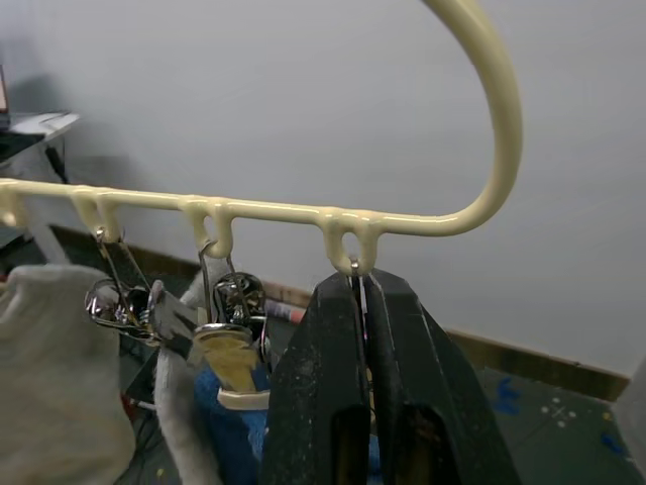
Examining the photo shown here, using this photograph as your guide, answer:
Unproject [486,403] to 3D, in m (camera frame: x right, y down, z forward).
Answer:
(0.027, 0.027, 0.063)

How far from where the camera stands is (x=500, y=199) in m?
0.087

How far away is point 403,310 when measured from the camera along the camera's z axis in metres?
0.077

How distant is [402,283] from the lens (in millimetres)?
87

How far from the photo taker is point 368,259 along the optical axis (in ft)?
0.325

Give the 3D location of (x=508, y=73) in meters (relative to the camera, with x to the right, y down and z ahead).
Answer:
(0.035, -0.031, 0.073)

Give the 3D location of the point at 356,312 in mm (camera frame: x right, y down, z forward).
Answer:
(7, 14, 77)

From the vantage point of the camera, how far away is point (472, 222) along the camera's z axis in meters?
0.092

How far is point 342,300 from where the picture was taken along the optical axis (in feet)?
0.262

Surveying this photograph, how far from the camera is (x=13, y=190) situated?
13.4 cm

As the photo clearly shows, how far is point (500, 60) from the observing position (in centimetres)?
7.1

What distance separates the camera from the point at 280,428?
59 mm
